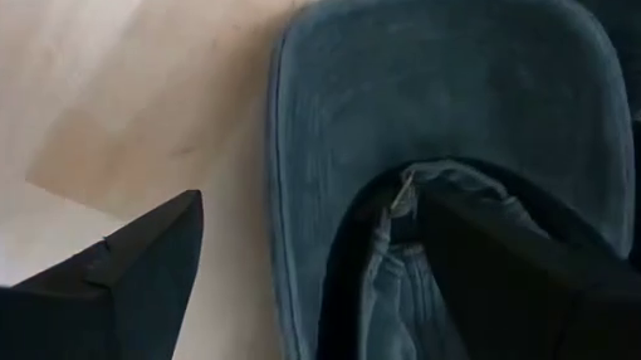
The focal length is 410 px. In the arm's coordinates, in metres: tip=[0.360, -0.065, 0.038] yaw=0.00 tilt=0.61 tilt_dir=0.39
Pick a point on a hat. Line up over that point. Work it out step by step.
Hat: at (455, 96)
Where the gripper would land: (290, 199)
Error right in the picture ≈ 0.089 m
Error up in the picture ≈ 0.028 m
Picture right, in the arm's axes = (cos(yaw), sin(yaw)) = (cos(0.00), sin(0.00)) = (1.000, 0.000)
Picture up, in the arm's axes = (-sin(yaw), cos(yaw)) = (0.000, 1.000)
Move = error right · picture right + error up · picture up = 0.089 · (1.000, 0.000) + 0.028 · (0.000, 1.000) = (0.089, 0.028) m
Goal = tip + move = (0.360, -0.065) + (0.089, 0.028) = (0.449, -0.037) m
Length of the move = √(0.089² + 0.028²) = 0.093 m
Lined up already (within 0.02 m)? 0.093 ≥ 0.02, so no
